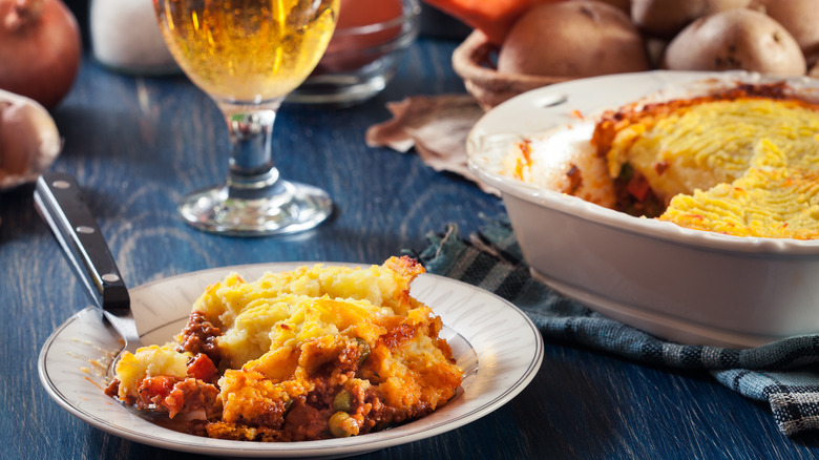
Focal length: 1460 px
**Camera-to-point (650, 12) range?**
80.3 cm

**between the black knife handle and the glass stem which is further from camera**
the glass stem

**Which object, point (780, 314) or point (252, 157), has more distance to the camera?**
point (252, 157)

**How much is the distance from the black knife handle @ (81, 239) to the raw potato @ (736, 45)?**
35.6 cm

**Which of the raw potato @ (736, 45) or point (570, 353) is the shorter distance from the camera?**
point (570, 353)

**The glass stem @ (251, 150) to the glass base @ (257, 210), how far?**
3.1 cm

**What distance is there between point (650, 12) and point (780, 314)?**
26.3 cm

**Between point (570, 353) and point (252, 157), how far is it?**
22.3 cm

